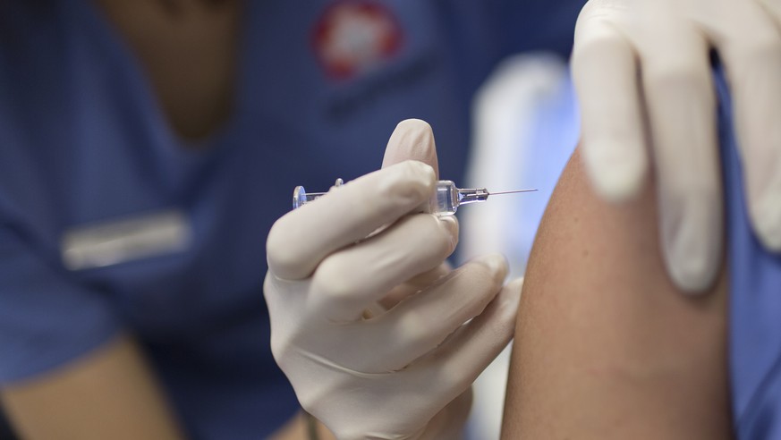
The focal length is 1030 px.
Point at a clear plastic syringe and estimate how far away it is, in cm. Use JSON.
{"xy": [436, 202], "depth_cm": 40.8}
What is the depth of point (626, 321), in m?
0.36
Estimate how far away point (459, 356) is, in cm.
41.4
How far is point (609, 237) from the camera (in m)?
0.37
